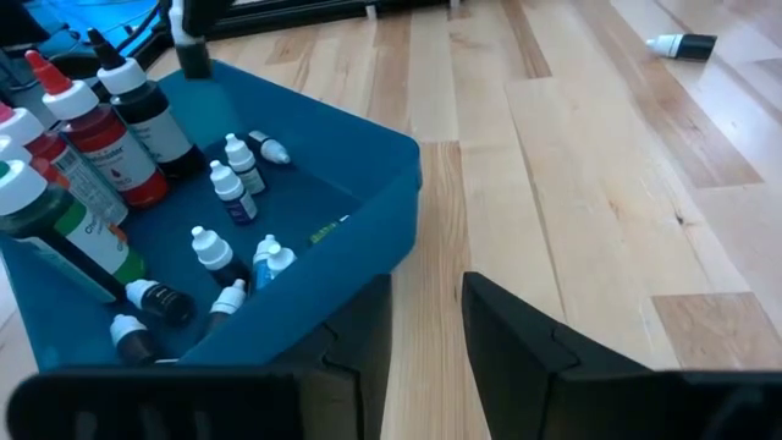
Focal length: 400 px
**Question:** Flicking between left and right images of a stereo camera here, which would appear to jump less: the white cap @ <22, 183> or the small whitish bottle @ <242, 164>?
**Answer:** the small whitish bottle

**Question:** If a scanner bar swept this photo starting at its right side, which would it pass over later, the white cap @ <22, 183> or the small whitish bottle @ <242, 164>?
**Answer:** the white cap

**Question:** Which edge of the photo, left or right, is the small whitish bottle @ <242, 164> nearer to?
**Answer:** left

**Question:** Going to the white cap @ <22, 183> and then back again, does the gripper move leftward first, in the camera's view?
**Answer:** yes

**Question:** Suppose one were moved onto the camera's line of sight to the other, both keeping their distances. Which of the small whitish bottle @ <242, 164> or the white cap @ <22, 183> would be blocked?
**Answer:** the small whitish bottle

